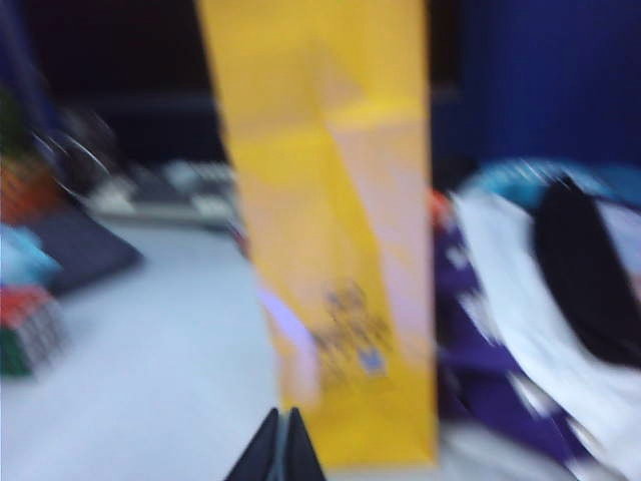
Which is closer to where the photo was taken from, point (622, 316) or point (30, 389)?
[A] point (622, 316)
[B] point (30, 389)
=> A
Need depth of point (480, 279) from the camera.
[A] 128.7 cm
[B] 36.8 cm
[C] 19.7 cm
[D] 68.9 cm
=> B
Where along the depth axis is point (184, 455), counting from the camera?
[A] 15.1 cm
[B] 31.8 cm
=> B
